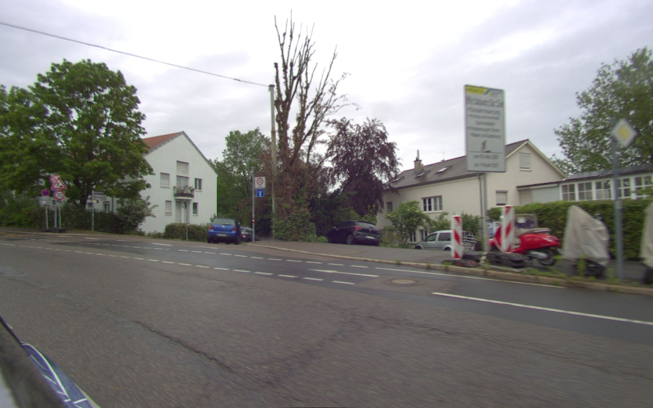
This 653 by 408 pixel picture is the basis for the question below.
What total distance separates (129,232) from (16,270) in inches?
737

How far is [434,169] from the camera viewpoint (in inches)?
1305

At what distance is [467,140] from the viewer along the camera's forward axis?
308 inches

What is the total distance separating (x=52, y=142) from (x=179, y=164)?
40.0 ft

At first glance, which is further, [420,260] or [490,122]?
[420,260]

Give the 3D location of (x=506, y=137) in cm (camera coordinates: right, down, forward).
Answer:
(447, -153, 819)

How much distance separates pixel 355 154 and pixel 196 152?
18326mm

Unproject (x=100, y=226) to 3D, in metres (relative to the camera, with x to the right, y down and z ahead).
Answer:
(-16.73, 1.75, 25.73)

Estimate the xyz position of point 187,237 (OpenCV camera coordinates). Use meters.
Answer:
(-12.02, 3.07, 30.52)

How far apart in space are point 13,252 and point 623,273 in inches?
714

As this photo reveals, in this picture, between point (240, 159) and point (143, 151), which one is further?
point (240, 159)

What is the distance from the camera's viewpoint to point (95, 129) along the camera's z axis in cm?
2585

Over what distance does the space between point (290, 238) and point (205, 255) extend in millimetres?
6709

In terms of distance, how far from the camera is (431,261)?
9.18m

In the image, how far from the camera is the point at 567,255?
6.87m

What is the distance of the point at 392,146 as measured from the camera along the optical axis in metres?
33.9

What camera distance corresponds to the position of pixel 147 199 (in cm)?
2698

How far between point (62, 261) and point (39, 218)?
64.1 feet

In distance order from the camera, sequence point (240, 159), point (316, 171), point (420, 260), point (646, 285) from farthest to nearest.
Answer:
point (240, 159) > point (316, 171) > point (420, 260) > point (646, 285)

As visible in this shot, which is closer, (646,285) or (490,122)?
(646,285)

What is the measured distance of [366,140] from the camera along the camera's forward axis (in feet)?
99.5

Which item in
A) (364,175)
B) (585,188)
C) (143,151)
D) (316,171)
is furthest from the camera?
(364,175)

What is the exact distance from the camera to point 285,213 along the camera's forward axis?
18.4 m
